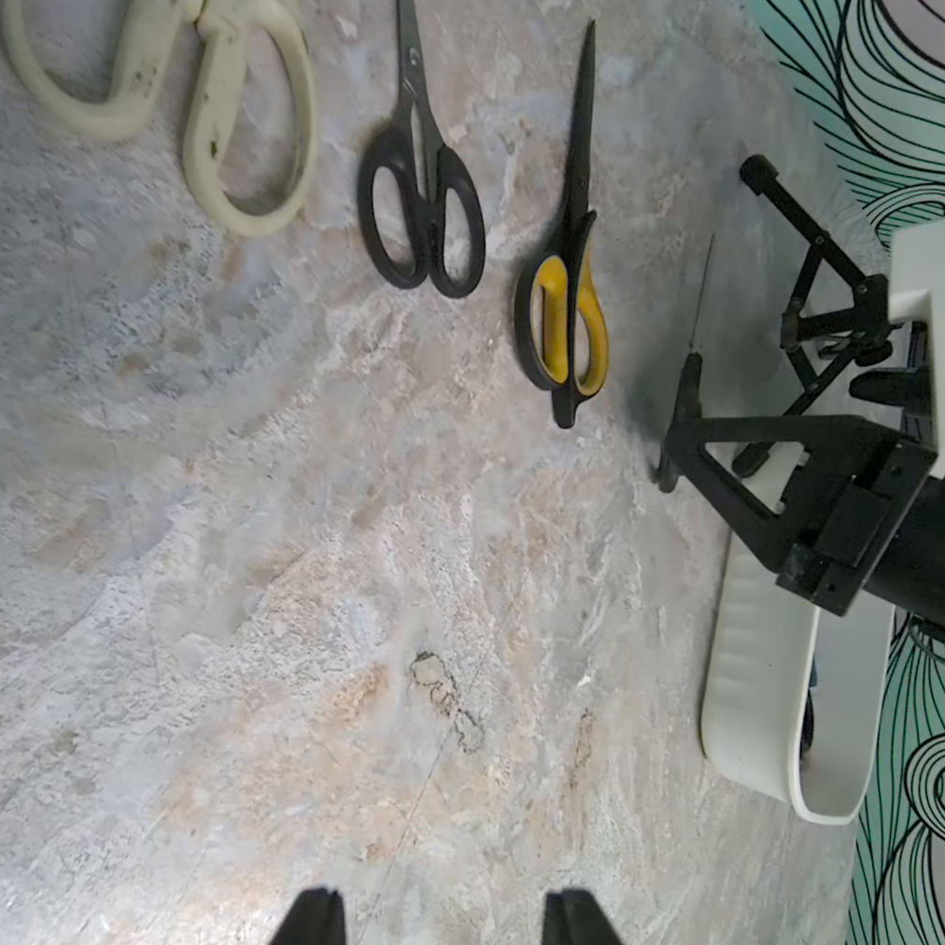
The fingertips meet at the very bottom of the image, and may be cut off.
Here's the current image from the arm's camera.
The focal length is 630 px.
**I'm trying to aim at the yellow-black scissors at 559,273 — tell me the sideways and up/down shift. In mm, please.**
Right by 52 millimetres and up by 71 millimetres

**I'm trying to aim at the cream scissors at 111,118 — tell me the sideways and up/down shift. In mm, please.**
Left by 85 millimetres and up by 111 millimetres

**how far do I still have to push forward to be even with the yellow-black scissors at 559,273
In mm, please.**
246 millimetres

